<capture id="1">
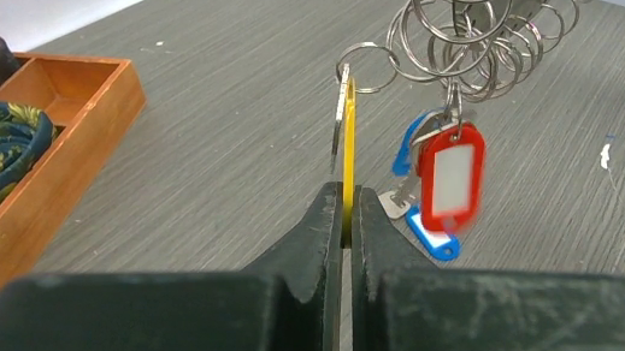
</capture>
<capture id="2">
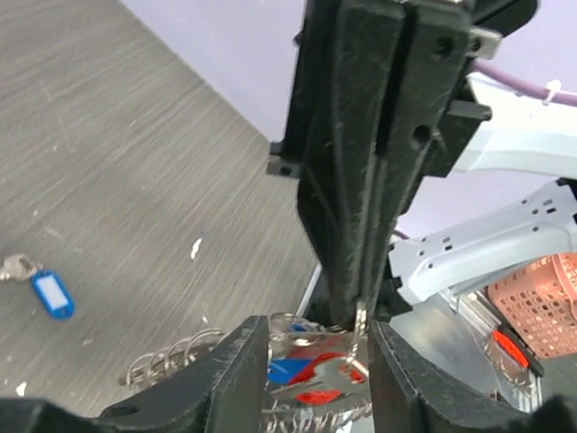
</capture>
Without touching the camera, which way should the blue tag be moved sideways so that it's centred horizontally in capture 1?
left

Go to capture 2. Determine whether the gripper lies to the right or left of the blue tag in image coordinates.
right

